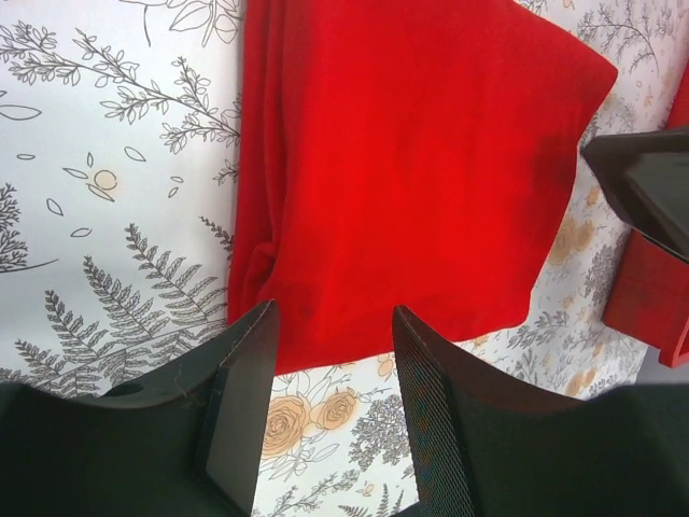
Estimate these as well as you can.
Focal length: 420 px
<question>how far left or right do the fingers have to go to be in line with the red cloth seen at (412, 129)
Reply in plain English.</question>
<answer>It comes to 4 centimeters right.</answer>
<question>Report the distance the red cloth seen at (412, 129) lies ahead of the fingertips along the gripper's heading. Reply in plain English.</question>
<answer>About 9 centimeters along the axis.</answer>
